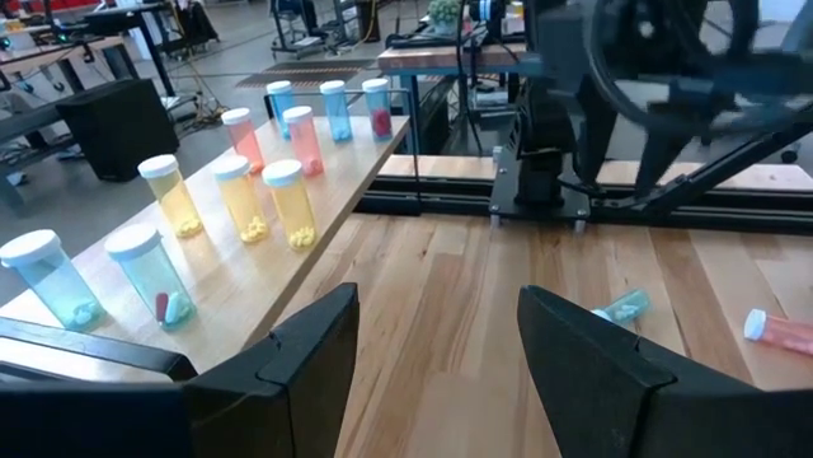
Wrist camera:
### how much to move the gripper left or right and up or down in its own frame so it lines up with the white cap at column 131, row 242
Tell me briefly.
Move the gripper 15.6 centimeters left and 2.3 centimeters down.

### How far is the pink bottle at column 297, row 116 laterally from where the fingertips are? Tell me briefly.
11.2 centimeters left, approximately.

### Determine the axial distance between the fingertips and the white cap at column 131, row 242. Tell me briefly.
Something like 10.2 centimeters.

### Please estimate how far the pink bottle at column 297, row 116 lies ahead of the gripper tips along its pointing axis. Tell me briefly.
I'd say 28.7 centimeters.

